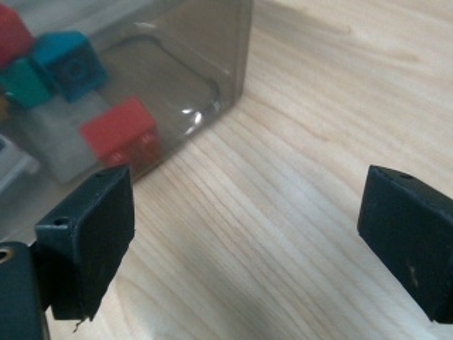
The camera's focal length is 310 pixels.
How far should the jaws open to grab the teal block at (19, 80)?
Answer: 22 mm
